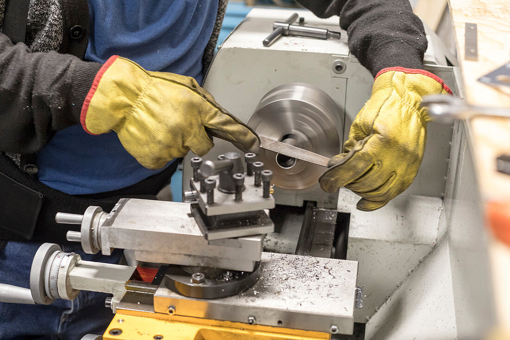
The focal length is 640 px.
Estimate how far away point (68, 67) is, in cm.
82.1
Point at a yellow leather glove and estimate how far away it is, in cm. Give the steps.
Location: (158, 113)
Endpoints: (87, 95), (259, 143)
Span in the image = sqrt((259 - 87)^2 + (143 - 95)^2) = 179 px
Real span: about 23.4 cm
Depth = focal length * real span / span in the image = 640 * 23.4 / 179 = 83.7 cm
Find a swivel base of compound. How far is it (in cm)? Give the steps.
Location: (209, 280)
Endpoints: (164, 280), (258, 279)
Span in the image = sqrt((258 - 164)^2 + (280 - 279)^2) = 94 px
Real span: about 11.1 cm
Depth = focal length * real span / span in the image = 640 * 11.1 / 94 = 75.6 cm
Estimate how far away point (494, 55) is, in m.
0.718
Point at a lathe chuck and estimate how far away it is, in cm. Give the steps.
Location: (299, 131)
Endpoints: (296, 189), (299, 82)
Span in the image = sqrt((299 - 296)^2 + (189 - 82)^2) = 107 px
Real span: about 16.1 cm
Depth = focal length * real span / span in the image = 640 * 16.1 / 107 = 96.3 cm
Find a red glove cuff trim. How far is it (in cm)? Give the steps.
Location: (92, 91)
Endpoints: (81, 126), (112, 55)
Span in the image = sqrt((112 - 81)^2 + (126 - 55)^2) = 77 px
Real span: about 9.8 cm
Depth = focal length * real span / span in the image = 640 * 9.8 / 77 = 81.5 cm
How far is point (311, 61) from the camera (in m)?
1.016
